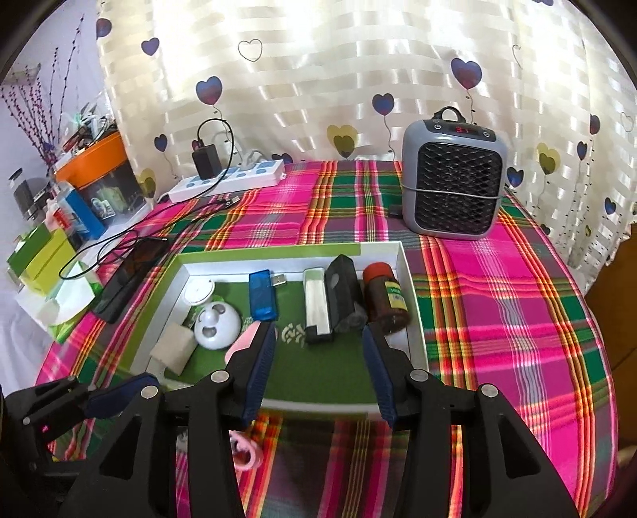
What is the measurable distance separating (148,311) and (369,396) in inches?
8.27

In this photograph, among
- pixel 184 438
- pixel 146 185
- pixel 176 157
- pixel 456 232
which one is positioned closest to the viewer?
pixel 184 438

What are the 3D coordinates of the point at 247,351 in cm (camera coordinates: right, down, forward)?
(-2.8, 3.4, 9.2)

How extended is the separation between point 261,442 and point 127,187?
58.6 centimetres

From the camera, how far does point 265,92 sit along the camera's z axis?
375 millimetres

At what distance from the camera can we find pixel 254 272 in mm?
233

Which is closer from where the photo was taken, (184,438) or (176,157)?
(184,438)

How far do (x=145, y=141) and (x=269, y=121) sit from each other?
295mm

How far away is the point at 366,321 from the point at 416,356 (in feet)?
0.151

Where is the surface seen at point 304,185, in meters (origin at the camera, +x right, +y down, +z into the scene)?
(-0.021, -0.140, 0.404)

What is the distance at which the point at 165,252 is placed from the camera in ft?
1.044

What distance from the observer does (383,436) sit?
0.425 ft

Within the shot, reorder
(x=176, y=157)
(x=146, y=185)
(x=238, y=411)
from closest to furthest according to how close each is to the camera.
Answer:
(x=238, y=411) → (x=146, y=185) → (x=176, y=157)

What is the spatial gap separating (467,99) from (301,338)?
0.504 metres

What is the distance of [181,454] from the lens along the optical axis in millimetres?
124

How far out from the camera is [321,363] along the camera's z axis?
0.574ft

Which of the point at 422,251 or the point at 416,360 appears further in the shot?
the point at 422,251

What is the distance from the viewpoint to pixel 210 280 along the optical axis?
0.211 meters

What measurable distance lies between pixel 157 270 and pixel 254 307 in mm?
188

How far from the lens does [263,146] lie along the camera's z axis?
46.8 cm

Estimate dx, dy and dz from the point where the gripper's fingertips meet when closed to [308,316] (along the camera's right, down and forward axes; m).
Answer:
(-0.008, 0.004, 0.067)

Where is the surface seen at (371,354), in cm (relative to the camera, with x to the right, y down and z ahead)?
(2.3, 3.7, 9.8)

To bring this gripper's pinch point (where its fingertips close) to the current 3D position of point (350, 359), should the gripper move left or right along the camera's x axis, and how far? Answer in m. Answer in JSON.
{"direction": "right", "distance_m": 0.024}

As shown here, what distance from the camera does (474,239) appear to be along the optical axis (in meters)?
0.244

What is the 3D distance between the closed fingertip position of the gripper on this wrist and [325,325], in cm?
5.9

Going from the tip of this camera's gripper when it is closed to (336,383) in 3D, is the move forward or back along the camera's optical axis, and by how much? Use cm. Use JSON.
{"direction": "forward", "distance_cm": 3.3}

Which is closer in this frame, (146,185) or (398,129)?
(398,129)
